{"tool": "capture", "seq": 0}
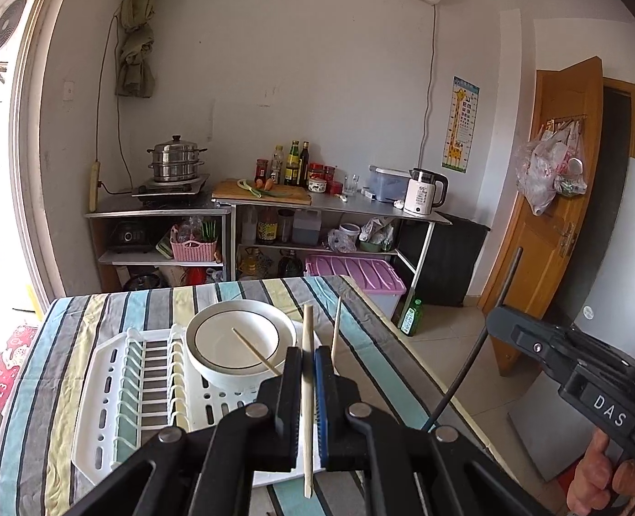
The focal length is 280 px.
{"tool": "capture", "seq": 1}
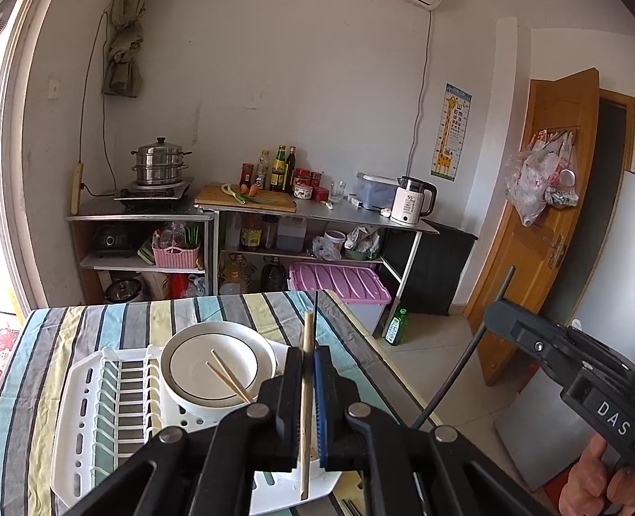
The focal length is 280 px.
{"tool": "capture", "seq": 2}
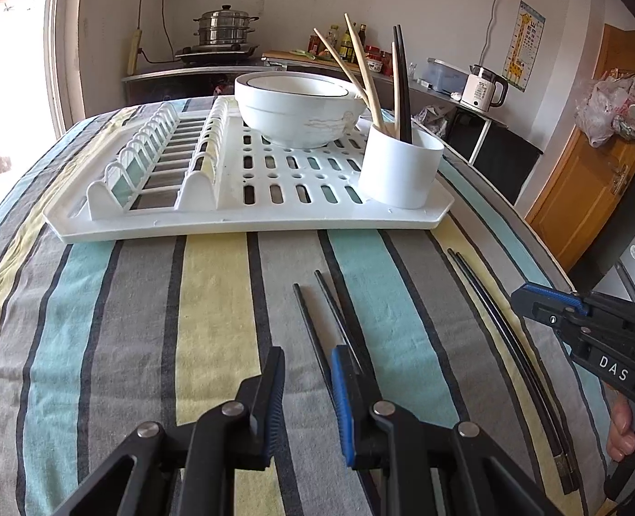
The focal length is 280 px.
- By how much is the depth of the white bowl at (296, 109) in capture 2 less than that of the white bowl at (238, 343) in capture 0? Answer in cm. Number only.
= 14.3
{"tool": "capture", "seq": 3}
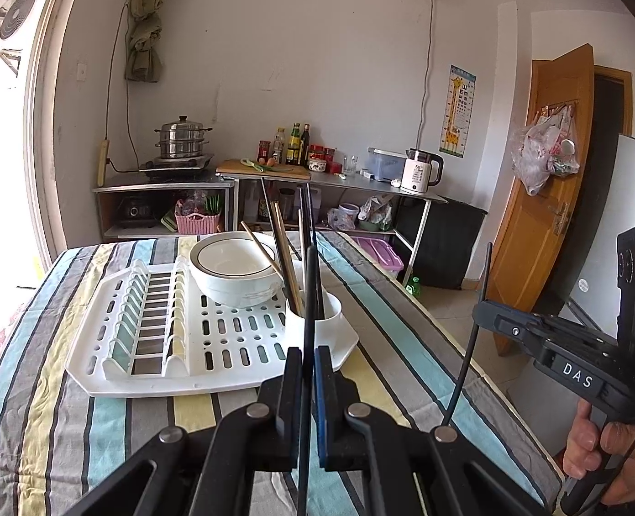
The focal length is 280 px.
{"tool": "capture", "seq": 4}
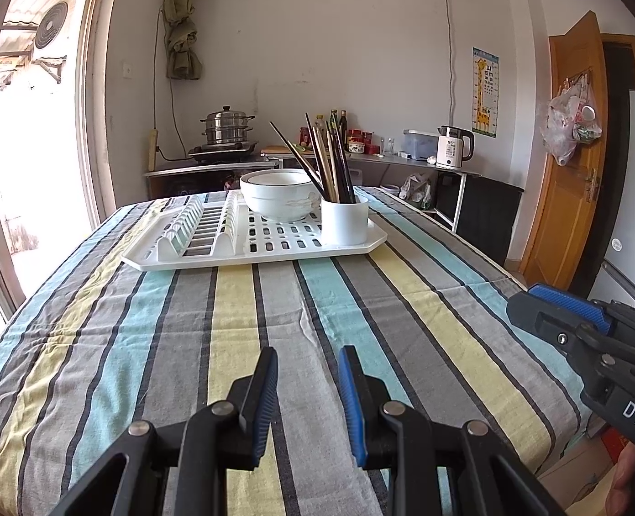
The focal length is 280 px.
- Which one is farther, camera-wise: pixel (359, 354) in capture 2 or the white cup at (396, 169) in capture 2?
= white cup at (396, 169) in capture 2
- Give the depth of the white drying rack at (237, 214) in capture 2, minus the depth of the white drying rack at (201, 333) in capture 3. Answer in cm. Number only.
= -14.8
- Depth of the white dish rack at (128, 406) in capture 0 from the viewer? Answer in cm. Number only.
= 26.9
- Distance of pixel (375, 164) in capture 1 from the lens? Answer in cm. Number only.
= 163.2
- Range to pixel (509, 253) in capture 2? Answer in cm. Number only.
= 25.4
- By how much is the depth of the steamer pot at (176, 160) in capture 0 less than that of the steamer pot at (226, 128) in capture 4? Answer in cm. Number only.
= 20.4
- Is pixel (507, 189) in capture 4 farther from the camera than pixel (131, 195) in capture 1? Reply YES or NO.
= YES
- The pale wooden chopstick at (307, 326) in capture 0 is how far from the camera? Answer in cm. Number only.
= 13.7
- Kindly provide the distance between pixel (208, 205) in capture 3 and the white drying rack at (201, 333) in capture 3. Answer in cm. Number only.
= 104.9
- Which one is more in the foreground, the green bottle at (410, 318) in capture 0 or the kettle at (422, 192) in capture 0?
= kettle
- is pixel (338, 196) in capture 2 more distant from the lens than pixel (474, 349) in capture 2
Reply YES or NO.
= YES
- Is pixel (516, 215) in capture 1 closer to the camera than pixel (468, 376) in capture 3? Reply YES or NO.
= NO
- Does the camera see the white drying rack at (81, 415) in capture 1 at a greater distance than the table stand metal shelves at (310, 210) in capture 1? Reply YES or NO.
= NO
